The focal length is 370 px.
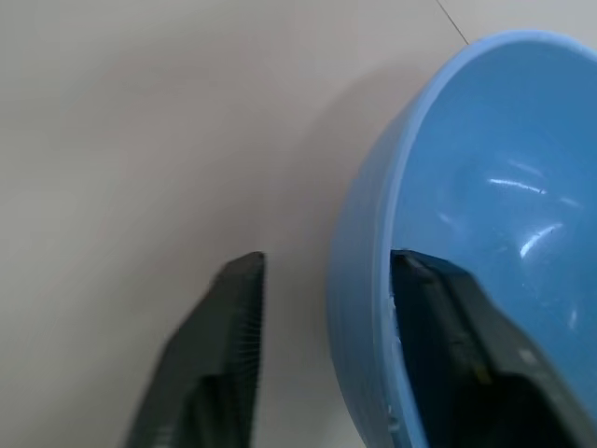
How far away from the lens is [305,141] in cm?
12.7

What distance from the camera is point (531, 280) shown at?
142 millimetres

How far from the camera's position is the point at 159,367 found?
0.203 ft

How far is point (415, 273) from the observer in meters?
0.073

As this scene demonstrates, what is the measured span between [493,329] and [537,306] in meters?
0.100

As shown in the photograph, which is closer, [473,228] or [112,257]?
[112,257]

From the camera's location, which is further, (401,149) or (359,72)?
(359,72)

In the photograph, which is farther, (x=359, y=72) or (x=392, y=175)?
(x=359, y=72)

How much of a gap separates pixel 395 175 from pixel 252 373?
1.89 inches

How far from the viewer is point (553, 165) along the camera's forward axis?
0.450 ft

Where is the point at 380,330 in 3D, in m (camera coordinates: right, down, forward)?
(0.016, 0.020, 0.068)

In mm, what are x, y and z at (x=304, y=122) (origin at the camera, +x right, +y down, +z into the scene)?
(4, -35, 129)

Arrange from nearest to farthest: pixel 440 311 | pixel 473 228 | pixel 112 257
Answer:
pixel 440 311 < pixel 112 257 < pixel 473 228

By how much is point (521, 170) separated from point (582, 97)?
0.034 meters

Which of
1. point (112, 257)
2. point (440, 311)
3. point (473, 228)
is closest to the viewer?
point (440, 311)

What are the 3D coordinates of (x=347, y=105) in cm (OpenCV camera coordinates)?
(2.0, -4.5, 13.9)

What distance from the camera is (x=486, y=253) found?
13.6 cm

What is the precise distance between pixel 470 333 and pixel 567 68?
0.085 metres

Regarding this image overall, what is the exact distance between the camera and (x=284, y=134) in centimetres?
12.5

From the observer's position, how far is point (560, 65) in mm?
99

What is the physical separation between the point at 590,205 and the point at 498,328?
0.370 feet

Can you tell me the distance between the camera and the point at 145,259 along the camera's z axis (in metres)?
0.100
